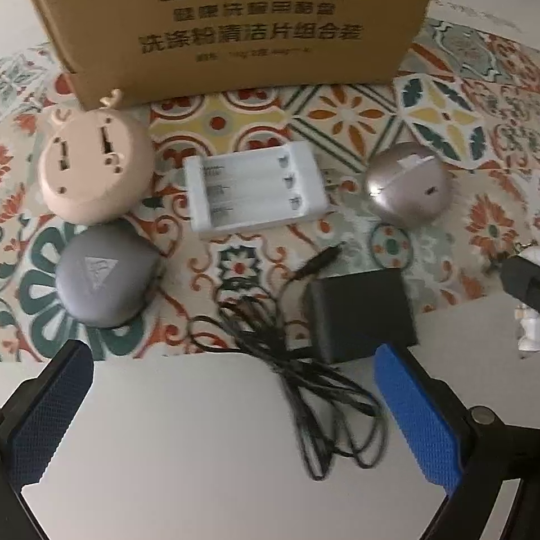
<question>Suppose the image is mirrored so that its top and bottom trade places. Is the power adapter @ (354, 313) then on the left or right side?</question>
<answer>Right</answer>
<question>If the image were mistakenly rotated 180 degrees, which side of centre would the power adapter land on, right or left?</question>
<answer>Left</answer>
